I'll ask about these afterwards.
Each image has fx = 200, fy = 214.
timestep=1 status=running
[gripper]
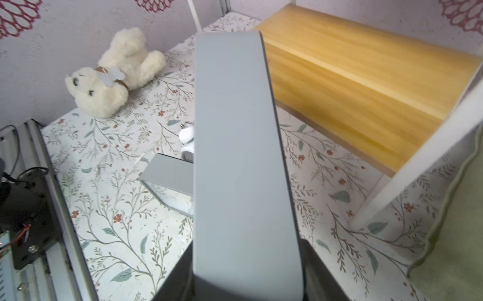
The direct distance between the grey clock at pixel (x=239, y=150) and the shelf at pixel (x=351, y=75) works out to two hundred seventeen millimetres.
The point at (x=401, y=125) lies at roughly one hundred eighty-seven millimetres from the camera.
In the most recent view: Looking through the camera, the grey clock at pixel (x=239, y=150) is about ninety millimetres away.
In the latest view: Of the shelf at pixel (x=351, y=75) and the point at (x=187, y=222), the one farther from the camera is the point at (x=187, y=222).
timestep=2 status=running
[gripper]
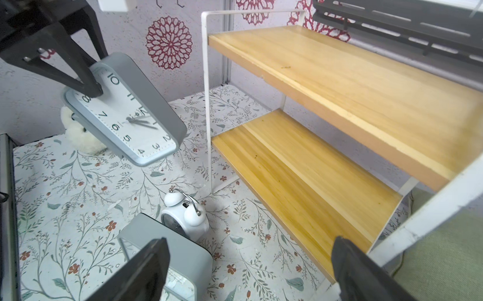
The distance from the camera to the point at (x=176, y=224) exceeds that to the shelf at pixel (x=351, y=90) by one hundred eighty-seven millimetres.
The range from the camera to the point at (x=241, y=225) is four hundred forty-two millimetres.
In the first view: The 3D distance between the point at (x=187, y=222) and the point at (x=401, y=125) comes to three hundred twenty-nine millimetres.
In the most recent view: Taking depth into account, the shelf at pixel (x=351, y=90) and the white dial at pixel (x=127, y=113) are two hundred seventy-eight millimetres apart.
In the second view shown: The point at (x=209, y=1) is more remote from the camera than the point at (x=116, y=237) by two hundred ninety-eight millimetres.
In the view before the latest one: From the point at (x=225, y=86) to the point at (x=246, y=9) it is seven hundred eighty-five millimetres.
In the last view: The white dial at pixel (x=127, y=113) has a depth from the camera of two hundred seventy-two millimetres.
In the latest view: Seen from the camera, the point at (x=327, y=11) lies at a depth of three hundred ninety-one millimetres.
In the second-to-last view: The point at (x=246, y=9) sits seven hundred twenty-seven millimetres from the camera.
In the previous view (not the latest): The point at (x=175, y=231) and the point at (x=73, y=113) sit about four hundred eighty millimetres from each other.
